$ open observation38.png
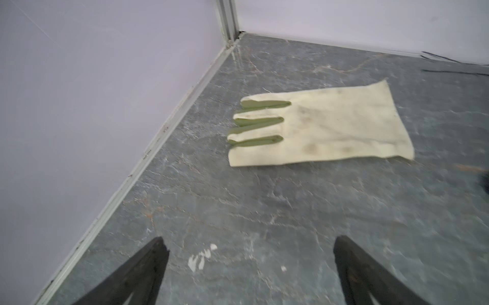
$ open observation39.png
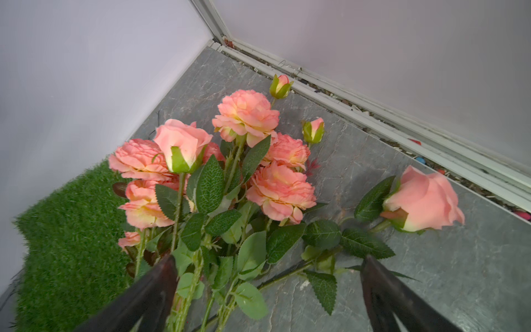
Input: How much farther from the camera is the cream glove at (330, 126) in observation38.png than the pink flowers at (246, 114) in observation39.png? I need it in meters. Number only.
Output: 0.066
